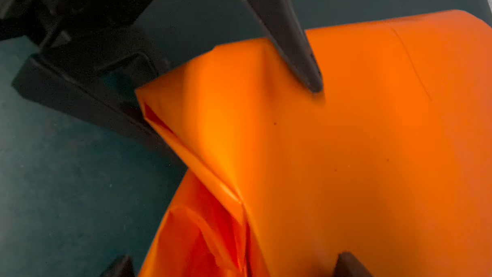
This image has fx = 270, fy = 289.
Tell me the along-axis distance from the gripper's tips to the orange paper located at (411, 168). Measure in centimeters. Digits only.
4.3
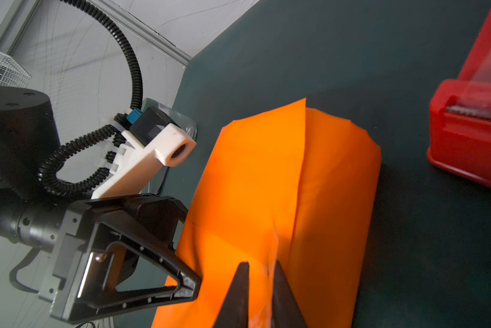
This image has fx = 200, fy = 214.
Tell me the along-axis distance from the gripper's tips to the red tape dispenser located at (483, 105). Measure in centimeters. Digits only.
1.3
